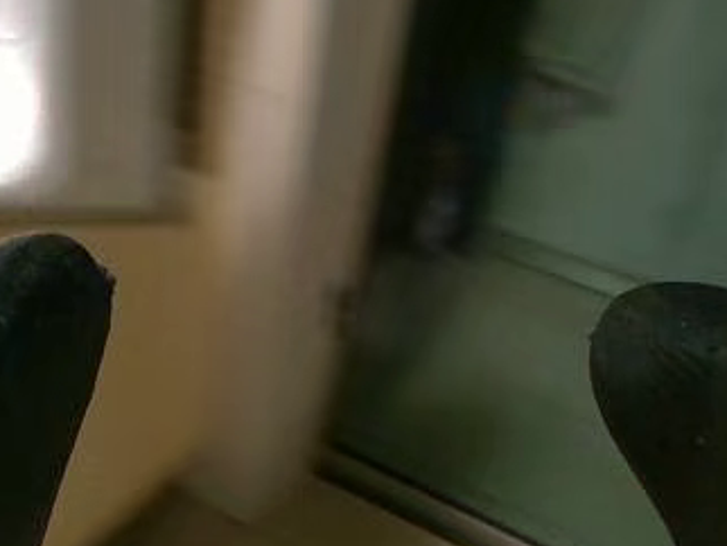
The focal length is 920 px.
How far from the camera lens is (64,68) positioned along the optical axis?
0.320m

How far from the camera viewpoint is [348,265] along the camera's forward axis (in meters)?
1.022

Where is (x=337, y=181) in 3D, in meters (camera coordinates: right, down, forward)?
(-0.027, -0.095, 0.948)

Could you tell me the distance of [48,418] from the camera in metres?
0.085

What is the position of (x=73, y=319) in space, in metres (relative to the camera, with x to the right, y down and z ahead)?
(-0.030, 0.005, 0.092)

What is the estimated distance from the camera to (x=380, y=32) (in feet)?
2.942

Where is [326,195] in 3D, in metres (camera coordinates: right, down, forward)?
(-0.039, -0.080, 0.941)

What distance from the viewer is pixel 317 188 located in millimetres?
927

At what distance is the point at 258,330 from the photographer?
3.232 feet

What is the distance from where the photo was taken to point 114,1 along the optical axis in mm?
308

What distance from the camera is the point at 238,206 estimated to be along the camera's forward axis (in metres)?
0.930

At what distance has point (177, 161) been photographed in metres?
0.361
